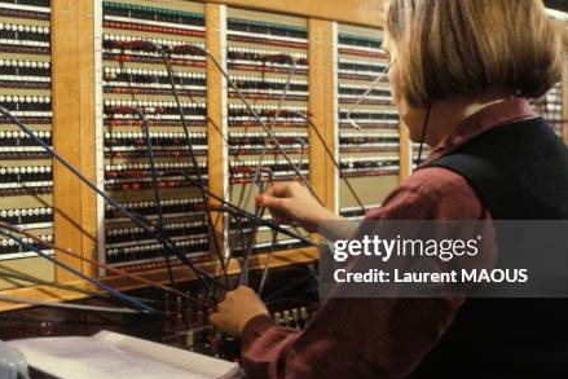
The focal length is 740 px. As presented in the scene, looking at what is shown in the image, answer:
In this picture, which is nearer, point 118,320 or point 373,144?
point 118,320

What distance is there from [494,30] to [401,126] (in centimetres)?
139

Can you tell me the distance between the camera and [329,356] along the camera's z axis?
1.12 m

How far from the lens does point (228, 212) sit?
203 centimetres

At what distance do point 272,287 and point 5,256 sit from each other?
0.75 meters

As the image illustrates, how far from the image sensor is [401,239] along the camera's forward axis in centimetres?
112

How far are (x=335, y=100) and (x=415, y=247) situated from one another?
130 centimetres

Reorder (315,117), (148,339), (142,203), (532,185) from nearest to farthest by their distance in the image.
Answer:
1. (532,185)
2. (148,339)
3. (142,203)
4. (315,117)

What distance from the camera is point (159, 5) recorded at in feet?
6.14

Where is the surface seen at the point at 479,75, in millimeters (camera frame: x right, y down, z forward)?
(325, -190, 1240)

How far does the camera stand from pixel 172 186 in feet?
6.31

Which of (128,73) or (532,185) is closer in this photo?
(532,185)

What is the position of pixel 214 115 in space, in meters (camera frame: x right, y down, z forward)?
(-0.19, -0.20, 2.02)

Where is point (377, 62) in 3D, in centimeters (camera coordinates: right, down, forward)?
(32, -43, 252)

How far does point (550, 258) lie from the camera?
3.87ft

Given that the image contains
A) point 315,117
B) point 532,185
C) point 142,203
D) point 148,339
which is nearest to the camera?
point 532,185

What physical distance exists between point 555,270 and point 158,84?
1.10 meters

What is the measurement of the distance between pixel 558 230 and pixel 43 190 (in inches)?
43.2

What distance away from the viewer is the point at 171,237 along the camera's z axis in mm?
1916

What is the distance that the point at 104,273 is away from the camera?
176 cm

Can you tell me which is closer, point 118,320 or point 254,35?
point 118,320

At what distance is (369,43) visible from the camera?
249 centimetres

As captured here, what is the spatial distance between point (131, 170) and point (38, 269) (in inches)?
13.3
